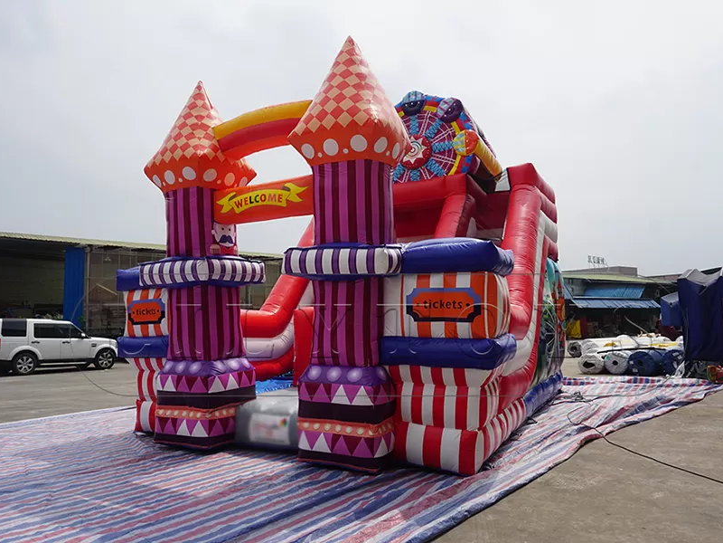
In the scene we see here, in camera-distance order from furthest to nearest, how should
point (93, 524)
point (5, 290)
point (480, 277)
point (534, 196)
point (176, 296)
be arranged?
point (5, 290) > point (534, 196) > point (176, 296) > point (480, 277) > point (93, 524)

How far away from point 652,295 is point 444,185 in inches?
237

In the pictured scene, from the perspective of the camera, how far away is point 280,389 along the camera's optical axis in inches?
237

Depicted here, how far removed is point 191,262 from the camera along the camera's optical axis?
14.8ft

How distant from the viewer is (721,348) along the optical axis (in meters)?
8.95

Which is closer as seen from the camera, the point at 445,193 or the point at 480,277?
the point at 480,277

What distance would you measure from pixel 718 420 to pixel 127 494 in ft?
18.4

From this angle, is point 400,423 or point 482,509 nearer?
point 482,509

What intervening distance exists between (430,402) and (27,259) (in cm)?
1567

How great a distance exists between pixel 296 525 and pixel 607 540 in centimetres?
152

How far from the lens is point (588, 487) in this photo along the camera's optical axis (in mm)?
3718

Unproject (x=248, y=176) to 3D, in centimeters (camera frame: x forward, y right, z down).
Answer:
(519, -100, -85)

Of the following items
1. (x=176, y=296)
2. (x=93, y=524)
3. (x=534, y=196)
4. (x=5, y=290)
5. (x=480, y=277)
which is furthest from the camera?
(x=5, y=290)

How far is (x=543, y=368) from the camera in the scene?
584cm

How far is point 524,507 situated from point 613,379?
6148 millimetres

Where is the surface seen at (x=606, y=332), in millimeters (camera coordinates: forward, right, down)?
(12004, 4957, 1232)

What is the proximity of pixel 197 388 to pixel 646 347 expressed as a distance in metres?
8.98

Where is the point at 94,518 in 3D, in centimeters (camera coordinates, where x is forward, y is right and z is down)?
(308, -142, 131)

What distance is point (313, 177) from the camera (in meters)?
4.30

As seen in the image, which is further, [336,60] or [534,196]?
[534,196]

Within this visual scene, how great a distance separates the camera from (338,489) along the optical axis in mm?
3564

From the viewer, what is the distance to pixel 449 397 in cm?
385

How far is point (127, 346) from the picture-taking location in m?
5.14
